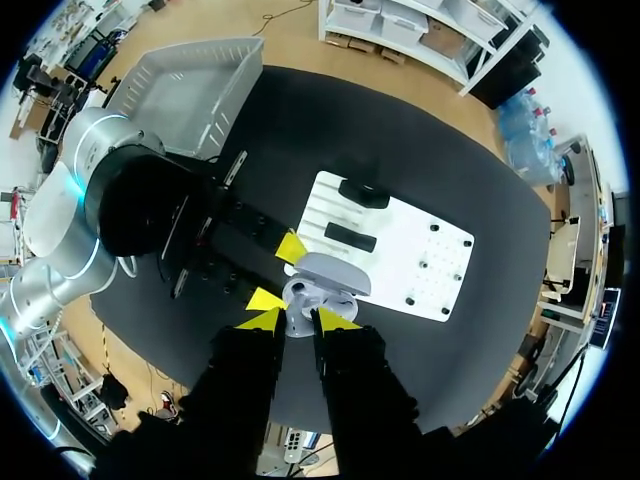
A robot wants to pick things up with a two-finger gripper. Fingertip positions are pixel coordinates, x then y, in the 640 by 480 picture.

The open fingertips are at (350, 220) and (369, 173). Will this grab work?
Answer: Yes

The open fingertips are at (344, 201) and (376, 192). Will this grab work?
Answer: No

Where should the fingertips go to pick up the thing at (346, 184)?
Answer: [[355, 213], [365, 181]]

